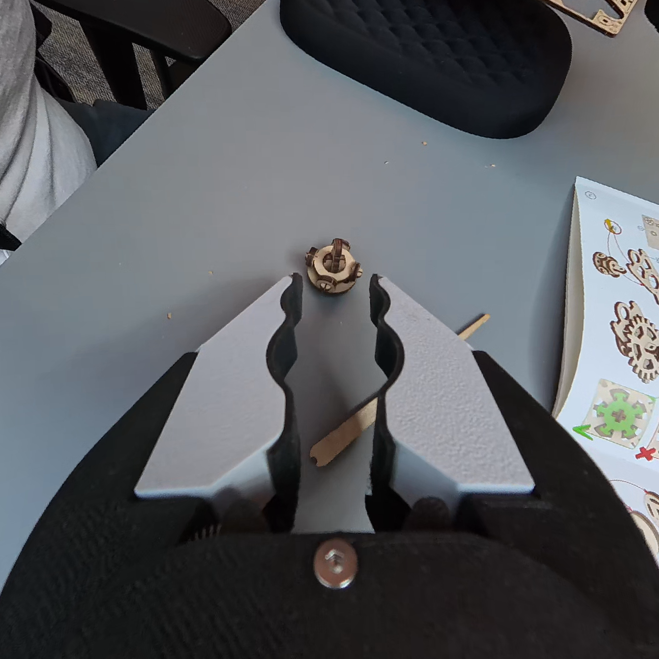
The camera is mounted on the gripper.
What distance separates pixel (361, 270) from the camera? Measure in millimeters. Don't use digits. One hundred seventy-six millimetres.
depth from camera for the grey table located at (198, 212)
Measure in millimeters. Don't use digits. One hundred seventy-nine millimetres.
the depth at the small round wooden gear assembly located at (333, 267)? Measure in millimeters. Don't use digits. One hundred sixty-three millimetres.
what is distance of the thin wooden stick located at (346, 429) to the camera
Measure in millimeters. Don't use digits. One hundred fifty-three millimetres.
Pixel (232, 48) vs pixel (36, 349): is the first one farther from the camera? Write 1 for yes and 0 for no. 1
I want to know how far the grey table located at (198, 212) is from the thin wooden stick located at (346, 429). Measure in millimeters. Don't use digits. One hundred twenty-five millimetres.
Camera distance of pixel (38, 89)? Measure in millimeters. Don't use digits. Two hundred fifty-nine millimetres.
